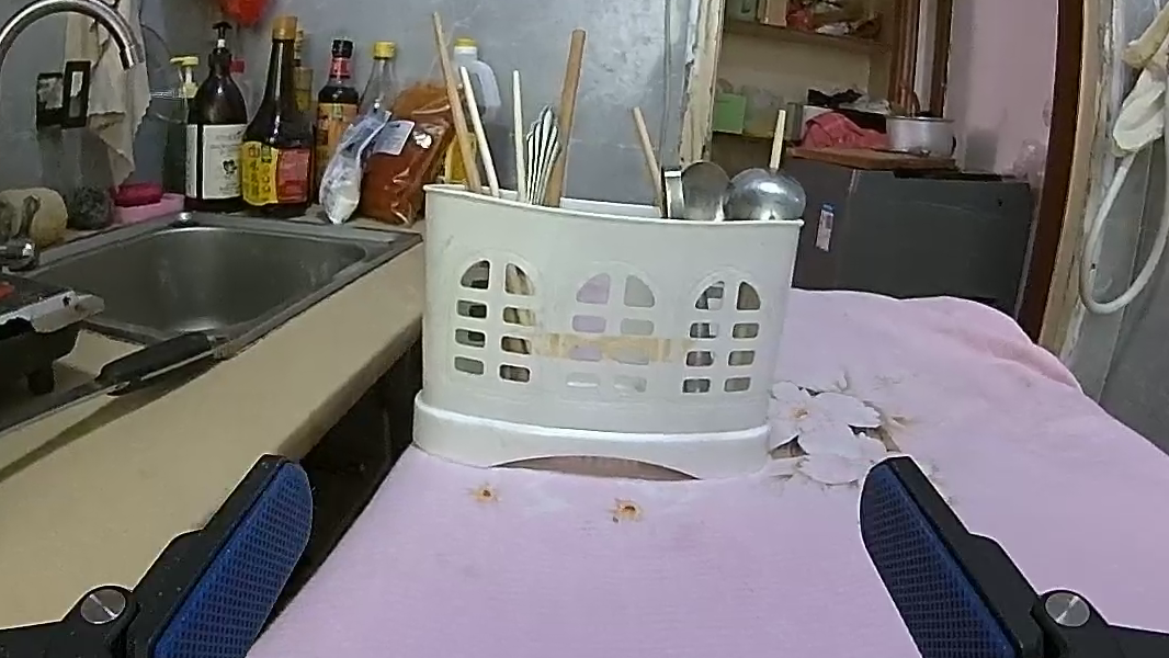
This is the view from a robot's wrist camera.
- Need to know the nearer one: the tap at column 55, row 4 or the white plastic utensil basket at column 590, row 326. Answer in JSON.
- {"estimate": "white plastic utensil basket"}
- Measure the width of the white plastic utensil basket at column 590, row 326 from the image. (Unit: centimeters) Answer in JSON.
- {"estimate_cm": 11.7}
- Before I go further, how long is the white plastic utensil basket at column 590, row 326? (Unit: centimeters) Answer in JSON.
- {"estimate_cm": 17.0}
